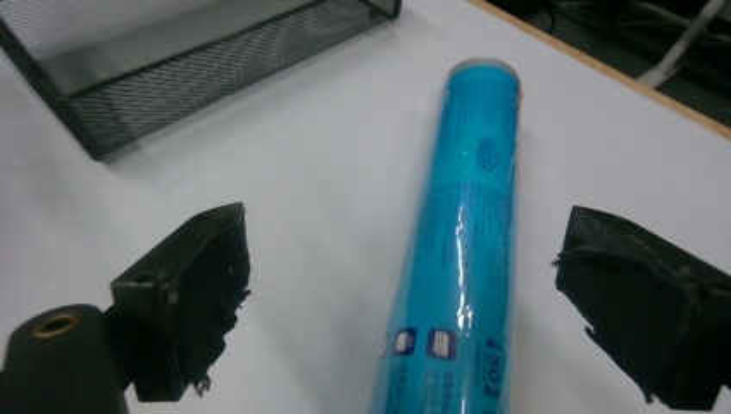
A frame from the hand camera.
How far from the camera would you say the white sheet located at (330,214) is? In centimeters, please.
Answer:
Roughly 25.4 cm from the viewpoint.
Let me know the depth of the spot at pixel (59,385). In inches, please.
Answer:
About 1.8 in from the camera.
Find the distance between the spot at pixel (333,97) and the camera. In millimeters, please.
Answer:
Roughly 322 mm from the viewpoint.
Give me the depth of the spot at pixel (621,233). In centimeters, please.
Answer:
Looks like 7.3 cm.
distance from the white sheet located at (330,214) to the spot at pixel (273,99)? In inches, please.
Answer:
5.0 in
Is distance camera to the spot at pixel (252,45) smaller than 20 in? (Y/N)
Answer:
Y
